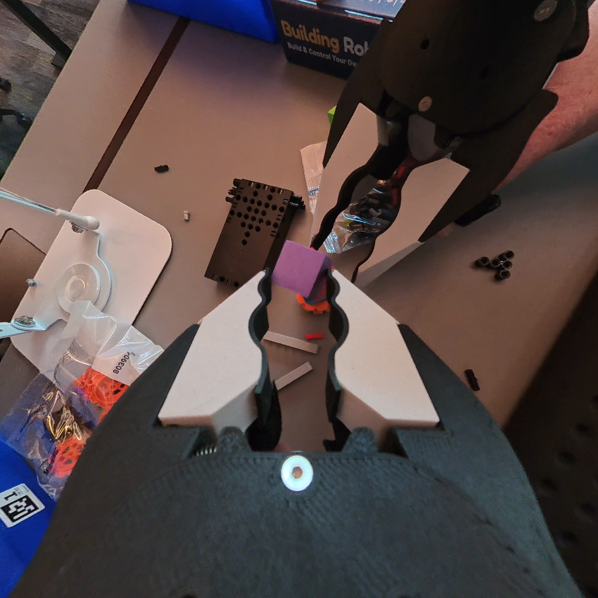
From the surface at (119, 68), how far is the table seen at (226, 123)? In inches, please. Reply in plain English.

distance from the surface at (119, 68) to the table seen at (226, 123) is roughly 8.0 in

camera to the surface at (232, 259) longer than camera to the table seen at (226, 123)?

no

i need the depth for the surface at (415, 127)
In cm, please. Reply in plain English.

The depth of the surface at (415, 127) is 14.6 cm.

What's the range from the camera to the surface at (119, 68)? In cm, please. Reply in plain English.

The distance between the lens and the surface at (119, 68) is 34.1 cm.

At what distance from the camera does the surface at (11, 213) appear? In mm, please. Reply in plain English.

The distance between the lens and the surface at (11, 213) is 358 mm.

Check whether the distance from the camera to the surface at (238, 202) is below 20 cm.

no

